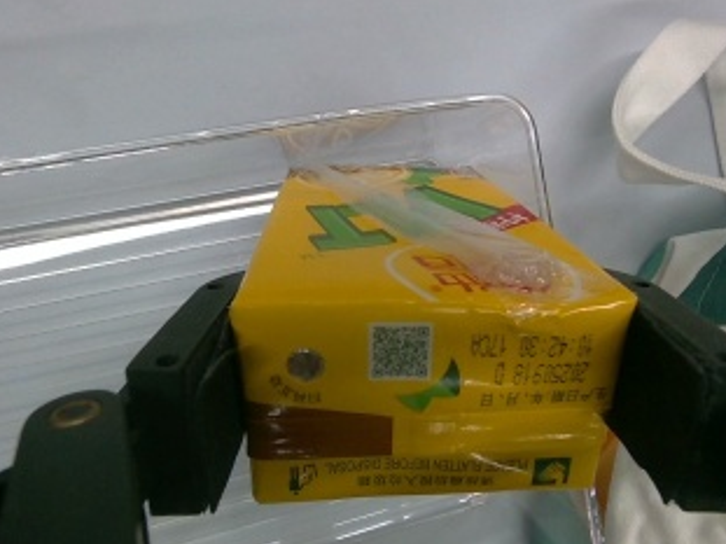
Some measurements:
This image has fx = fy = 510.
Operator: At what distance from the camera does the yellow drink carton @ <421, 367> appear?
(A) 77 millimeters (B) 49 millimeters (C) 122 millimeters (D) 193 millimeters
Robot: (A)
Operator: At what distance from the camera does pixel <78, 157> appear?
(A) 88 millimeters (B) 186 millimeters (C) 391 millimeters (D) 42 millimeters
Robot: (B)
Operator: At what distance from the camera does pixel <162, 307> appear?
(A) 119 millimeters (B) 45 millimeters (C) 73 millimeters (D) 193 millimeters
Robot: (D)
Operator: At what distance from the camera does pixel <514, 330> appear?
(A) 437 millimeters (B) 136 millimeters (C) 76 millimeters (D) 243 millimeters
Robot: (C)
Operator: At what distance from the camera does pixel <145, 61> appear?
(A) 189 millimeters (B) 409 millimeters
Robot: (A)
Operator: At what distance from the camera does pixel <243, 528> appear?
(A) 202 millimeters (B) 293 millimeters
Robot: (A)
